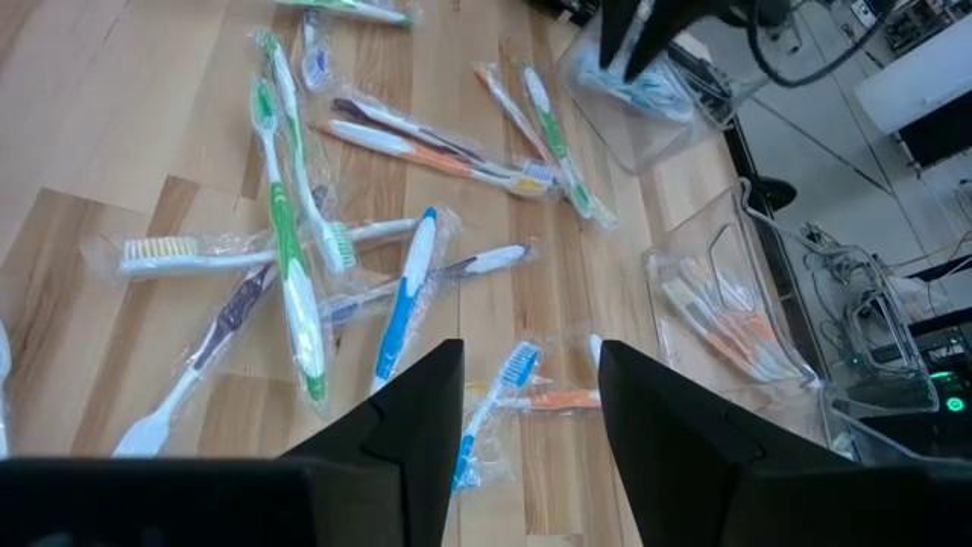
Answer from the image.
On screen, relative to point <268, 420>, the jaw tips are higher.
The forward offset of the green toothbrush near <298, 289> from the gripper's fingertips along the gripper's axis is 5.1 inches.
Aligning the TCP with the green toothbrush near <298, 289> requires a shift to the left.
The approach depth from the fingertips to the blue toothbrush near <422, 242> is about 7.6 inches.
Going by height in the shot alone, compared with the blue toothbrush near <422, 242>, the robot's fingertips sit lower.
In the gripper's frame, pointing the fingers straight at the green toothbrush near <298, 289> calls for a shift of 4.1 inches left and 1.4 inches down.
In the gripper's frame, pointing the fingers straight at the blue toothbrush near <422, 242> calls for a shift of 1.9 inches left and 1.2 inches down.
